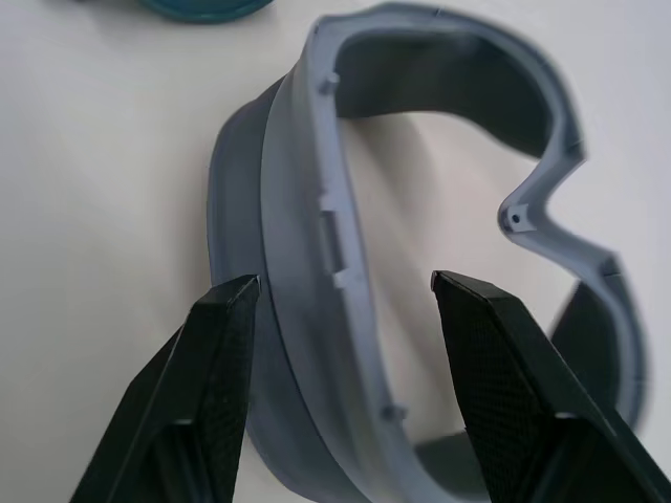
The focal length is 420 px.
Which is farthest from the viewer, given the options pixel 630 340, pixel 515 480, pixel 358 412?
pixel 630 340

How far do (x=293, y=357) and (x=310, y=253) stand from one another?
0.087 ft

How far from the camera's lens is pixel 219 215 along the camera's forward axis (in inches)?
4.52

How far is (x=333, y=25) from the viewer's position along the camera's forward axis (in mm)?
105

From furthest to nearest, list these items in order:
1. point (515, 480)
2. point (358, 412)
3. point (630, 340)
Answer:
point (630, 340) → point (358, 412) → point (515, 480)

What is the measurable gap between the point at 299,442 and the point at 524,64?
0.419ft

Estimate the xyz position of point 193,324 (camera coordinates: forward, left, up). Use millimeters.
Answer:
(70, 23, -12)

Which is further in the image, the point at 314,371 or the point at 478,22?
the point at 478,22

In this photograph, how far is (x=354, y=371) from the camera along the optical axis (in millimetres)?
83

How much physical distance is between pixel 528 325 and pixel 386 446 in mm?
37

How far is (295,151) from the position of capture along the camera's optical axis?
96 mm

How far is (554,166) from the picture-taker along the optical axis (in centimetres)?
12.4

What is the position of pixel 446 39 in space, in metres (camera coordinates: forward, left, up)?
(0.125, -0.036, 0.064)

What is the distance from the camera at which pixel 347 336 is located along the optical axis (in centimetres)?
8.4

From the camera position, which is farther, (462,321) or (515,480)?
(462,321)

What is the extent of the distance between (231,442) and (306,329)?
0.03 metres

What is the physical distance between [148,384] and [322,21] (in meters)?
0.09

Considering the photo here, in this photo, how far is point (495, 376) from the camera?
69 mm

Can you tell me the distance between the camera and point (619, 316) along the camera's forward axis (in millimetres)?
119

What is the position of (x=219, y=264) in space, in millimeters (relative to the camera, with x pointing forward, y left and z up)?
(114, 30, -4)

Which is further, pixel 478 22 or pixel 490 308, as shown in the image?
pixel 478 22

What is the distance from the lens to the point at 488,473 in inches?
2.84
